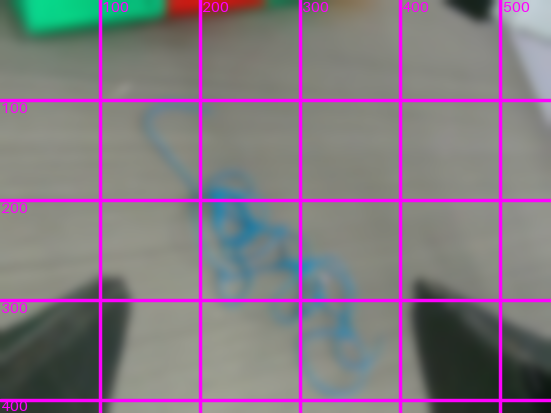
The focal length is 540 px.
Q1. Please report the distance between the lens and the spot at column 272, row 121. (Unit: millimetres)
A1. Approximately 526 mm

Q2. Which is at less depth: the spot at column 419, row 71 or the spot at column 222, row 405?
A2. The spot at column 222, row 405

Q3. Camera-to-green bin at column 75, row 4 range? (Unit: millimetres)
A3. Approximately 415 mm

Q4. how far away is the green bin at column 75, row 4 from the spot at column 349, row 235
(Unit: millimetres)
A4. Approximately 309 mm

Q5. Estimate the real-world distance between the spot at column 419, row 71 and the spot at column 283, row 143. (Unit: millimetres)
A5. Approximately 270 mm

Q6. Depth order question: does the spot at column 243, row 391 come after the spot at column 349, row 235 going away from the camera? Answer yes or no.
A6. No

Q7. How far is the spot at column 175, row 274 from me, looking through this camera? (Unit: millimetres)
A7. Approximately 412 mm

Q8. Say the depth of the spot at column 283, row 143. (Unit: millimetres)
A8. Approximately 522 mm

